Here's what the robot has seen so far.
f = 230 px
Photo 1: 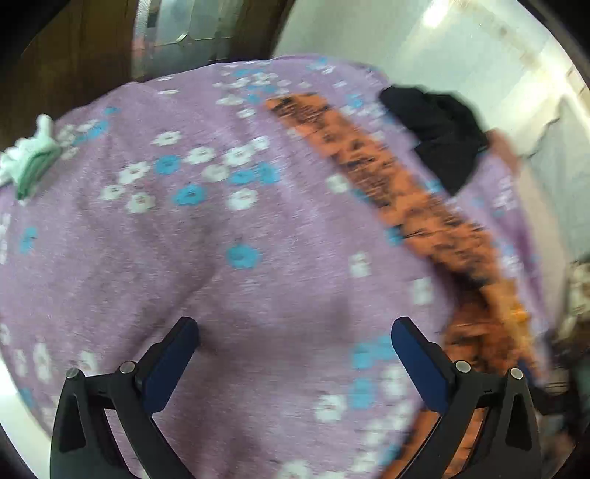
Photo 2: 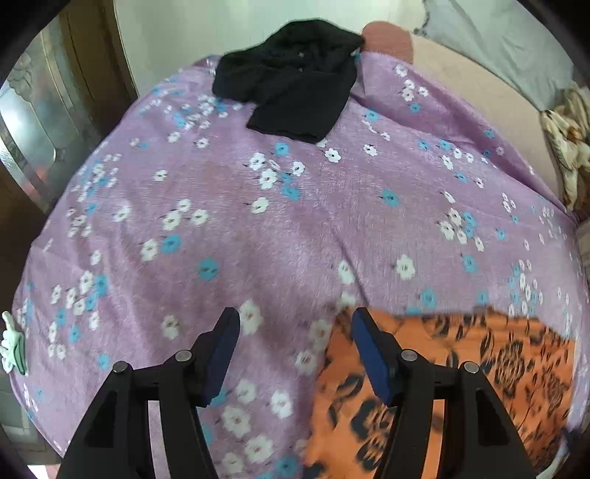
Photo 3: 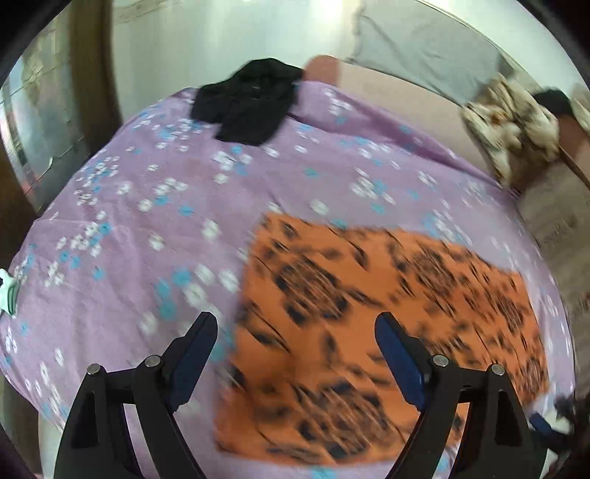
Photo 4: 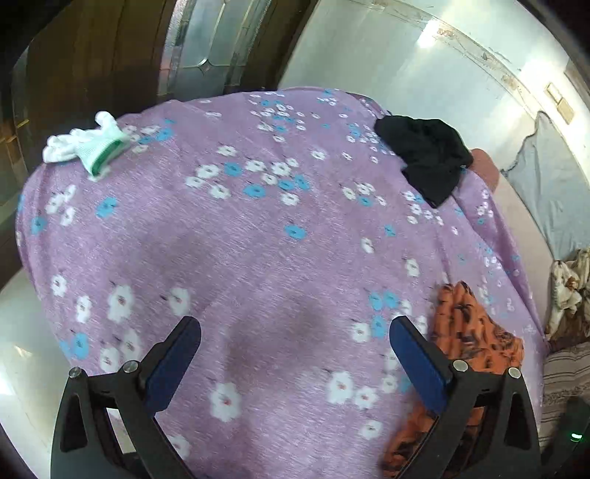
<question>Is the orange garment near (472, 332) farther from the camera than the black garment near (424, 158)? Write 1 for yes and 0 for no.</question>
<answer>0</answer>
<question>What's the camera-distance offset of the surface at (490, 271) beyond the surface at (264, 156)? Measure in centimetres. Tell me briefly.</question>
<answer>The surface at (490, 271) is farther by 14.0 centimeters.</answer>
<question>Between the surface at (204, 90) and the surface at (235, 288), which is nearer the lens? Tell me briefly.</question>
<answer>the surface at (235, 288)</answer>
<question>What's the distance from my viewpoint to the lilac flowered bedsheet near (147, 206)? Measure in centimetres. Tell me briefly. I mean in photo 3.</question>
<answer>It's 27.1 centimeters away.</answer>
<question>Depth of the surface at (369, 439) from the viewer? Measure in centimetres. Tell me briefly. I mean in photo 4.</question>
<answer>About 12.8 centimeters.</answer>
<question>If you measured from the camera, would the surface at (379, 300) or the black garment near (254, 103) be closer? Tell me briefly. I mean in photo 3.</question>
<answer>The surface at (379, 300) is nearer the lens.</answer>
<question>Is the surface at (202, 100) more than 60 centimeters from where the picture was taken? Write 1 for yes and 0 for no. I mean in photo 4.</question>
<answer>0</answer>
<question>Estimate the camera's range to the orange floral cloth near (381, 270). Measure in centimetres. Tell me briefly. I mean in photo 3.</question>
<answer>That's 24.0 centimeters.</answer>
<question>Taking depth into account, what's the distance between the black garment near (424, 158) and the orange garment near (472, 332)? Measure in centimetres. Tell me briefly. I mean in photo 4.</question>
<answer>Roughly 41.1 centimeters.</answer>
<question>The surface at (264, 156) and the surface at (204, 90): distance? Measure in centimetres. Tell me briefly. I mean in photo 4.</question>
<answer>The distance is about 61.3 centimeters.</answer>
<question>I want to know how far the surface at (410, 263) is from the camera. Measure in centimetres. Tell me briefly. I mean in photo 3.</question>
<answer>The camera is 25.2 centimeters from the surface at (410, 263).</answer>
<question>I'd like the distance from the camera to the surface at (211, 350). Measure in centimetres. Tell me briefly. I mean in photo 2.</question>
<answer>7.8 centimeters from the camera.</answer>
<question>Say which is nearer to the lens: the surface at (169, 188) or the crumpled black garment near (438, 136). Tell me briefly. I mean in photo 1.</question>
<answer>The surface at (169, 188) is nearer the lens.</answer>
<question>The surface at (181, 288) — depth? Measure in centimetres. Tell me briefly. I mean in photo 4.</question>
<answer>The camera is 14.4 centimeters from the surface at (181, 288).</answer>
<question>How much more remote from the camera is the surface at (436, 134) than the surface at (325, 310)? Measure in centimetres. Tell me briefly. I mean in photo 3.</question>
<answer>The surface at (436, 134) sits 27.0 centimeters further back.</answer>
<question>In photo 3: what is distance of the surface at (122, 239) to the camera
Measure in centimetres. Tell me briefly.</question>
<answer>It's about 23.0 centimeters away.</answer>
